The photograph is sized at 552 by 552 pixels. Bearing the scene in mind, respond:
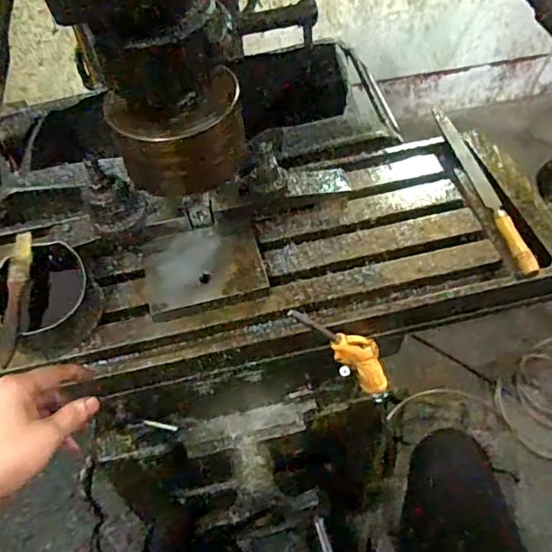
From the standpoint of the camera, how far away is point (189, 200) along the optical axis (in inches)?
22.66

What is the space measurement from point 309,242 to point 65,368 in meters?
0.30

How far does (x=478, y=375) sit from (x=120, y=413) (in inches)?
43.57

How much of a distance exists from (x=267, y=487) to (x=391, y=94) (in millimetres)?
1665

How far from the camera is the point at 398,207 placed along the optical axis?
2.080 feet

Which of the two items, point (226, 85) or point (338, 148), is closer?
point (226, 85)

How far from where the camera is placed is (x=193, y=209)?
1.909 feet

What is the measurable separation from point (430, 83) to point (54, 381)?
188.2cm

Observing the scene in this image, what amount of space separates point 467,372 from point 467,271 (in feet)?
3.00

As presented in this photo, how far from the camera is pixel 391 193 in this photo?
0.64 metres

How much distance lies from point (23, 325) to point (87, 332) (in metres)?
0.07

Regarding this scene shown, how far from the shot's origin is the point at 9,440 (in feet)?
1.14

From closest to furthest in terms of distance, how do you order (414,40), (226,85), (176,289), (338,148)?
(226,85)
(176,289)
(338,148)
(414,40)

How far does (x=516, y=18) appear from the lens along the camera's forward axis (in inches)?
69.04

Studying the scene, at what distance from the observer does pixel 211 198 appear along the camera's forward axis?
0.58m

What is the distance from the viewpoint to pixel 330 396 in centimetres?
70.5

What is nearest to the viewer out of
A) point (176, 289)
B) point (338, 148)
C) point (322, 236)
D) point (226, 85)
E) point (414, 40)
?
point (226, 85)

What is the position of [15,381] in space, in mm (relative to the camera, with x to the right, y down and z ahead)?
(-192, 77, 374)

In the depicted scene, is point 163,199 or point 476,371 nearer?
point 163,199

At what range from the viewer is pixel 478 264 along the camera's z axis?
583 millimetres

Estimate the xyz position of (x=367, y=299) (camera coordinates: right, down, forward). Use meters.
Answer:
(0.099, 0.025, 0.576)

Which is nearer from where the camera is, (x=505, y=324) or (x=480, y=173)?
(x=480, y=173)

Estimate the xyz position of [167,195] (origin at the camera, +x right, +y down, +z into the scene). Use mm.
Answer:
(-120, -90, 563)
